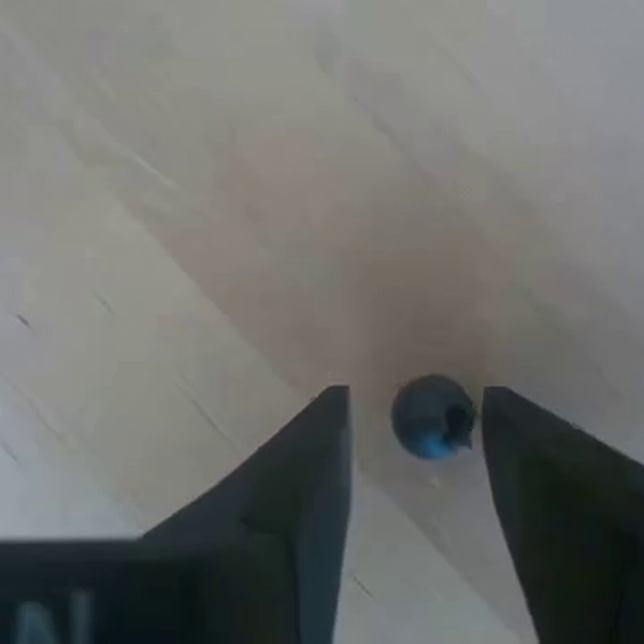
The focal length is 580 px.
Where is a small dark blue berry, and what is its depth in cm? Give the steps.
Pixel: (430, 415)
Endpoints: (433, 374), (433, 458)
Size in pixels = 458 - 374 = 84 px
Real size: about 1.5 cm
Distance = focal length * real size / size in pixels = 580 * 1.5 / 84 = 10.4 cm
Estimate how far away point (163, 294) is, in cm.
11.3
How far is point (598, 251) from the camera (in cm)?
9.9
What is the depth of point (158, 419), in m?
0.117
